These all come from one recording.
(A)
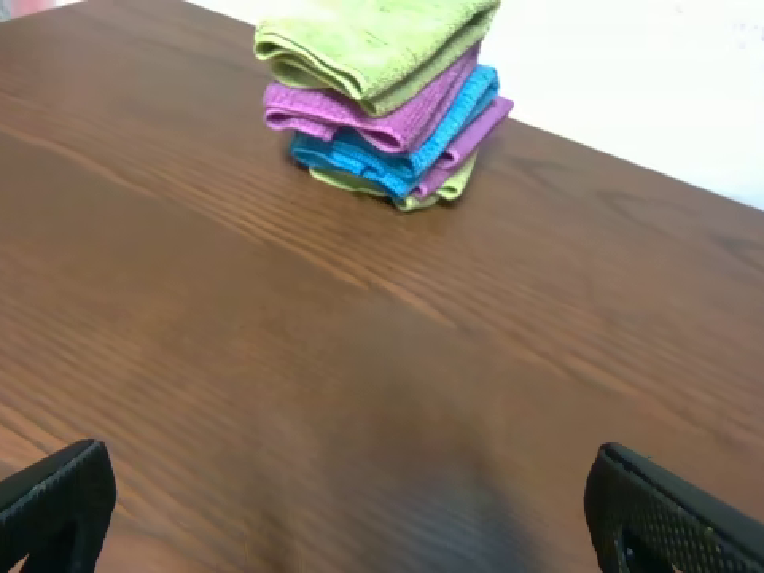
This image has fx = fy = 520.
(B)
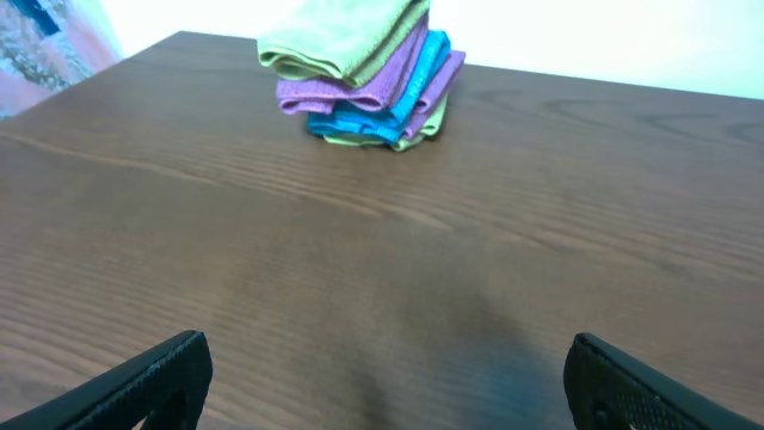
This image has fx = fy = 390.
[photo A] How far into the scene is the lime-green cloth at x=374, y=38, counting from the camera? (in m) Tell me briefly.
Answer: 0.33 m or so.
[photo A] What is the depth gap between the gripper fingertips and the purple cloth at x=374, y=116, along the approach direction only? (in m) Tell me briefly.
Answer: 0.27 m ahead.
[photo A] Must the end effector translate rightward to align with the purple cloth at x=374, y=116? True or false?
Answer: true
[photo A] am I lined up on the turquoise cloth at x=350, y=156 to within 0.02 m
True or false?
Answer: true
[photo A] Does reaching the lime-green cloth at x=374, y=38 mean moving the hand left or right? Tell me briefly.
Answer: From what I can see, right.
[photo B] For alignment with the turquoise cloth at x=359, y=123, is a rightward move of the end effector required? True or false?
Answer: false
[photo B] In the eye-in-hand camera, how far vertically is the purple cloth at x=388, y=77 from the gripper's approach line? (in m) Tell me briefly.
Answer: 0.03 m up in the wrist view.
